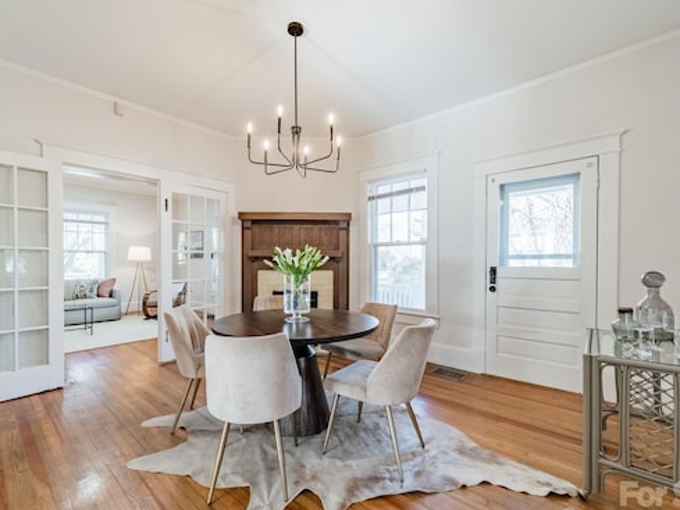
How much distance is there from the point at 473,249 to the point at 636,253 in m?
1.23

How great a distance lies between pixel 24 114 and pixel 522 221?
4.46 metres

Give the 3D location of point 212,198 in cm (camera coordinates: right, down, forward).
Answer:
(-156, -69, 427)

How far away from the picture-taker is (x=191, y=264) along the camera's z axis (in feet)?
13.4

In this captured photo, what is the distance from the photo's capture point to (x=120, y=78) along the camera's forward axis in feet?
10.1

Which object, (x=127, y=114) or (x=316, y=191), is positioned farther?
(x=316, y=191)

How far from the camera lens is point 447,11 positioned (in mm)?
2443

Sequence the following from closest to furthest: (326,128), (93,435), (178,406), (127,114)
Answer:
(93,435) < (178,406) < (127,114) < (326,128)

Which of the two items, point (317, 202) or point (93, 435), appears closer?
point (93, 435)

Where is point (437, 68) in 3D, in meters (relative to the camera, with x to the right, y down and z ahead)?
(0.81, -1.57, 3.13)

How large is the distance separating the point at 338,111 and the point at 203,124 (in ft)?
5.13

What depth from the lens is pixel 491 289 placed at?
3588 millimetres

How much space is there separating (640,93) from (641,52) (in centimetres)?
29

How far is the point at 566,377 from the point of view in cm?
318

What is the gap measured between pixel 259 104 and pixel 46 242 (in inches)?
92.4

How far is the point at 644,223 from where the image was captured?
2.84 metres

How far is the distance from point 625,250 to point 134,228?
27.2ft

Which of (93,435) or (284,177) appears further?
(284,177)

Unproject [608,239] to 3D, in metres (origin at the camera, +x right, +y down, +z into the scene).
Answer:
(2.11, -0.12, 2.98)

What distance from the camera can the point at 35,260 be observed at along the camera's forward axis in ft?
9.68

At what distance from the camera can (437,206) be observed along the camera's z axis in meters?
3.96

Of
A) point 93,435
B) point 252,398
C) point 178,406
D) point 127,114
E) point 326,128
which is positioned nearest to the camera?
point 252,398

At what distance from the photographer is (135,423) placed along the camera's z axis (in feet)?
7.91
